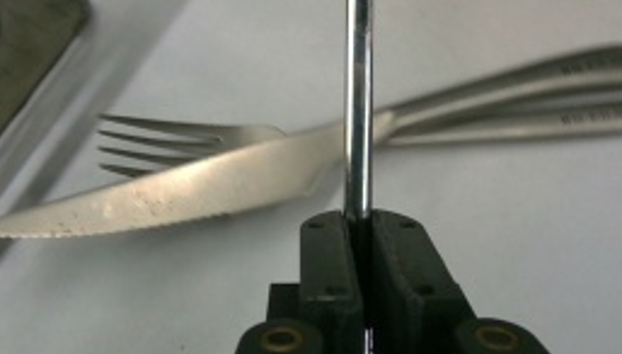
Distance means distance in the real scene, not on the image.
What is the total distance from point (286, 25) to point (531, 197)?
0.108m

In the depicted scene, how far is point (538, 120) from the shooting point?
0.620 ft

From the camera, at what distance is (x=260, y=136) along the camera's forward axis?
18.4 centimetres

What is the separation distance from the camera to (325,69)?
7.65 inches

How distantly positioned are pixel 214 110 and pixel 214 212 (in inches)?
1.81

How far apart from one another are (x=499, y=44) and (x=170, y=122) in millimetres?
124

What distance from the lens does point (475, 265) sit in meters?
0.173

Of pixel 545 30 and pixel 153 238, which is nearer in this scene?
pixel 153 238

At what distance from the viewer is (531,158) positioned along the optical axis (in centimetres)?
18.7

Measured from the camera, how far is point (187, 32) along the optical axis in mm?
197

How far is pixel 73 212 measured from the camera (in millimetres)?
151

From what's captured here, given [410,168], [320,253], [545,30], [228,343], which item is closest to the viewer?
[320,253]

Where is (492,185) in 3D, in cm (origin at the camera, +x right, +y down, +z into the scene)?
(6.3, 0.3, 18.3)

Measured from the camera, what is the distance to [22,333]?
0.159 metres

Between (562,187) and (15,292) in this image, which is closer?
(15,292)

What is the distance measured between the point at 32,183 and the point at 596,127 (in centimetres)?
19.7

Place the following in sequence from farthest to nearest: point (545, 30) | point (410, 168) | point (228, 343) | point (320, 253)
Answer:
point (545, 30)
point (410, 168)
point (228, 343)
point (320, 253)

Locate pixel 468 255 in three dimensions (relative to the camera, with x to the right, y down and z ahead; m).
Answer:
(0.053, 0.027, 0.174)

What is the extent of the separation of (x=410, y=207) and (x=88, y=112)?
0.380ft

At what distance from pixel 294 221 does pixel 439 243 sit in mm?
49

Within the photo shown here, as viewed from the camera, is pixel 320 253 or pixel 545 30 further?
pixel 545 30

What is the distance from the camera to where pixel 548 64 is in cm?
19.7

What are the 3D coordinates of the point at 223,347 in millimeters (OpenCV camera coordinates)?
(-27, 53, 161)
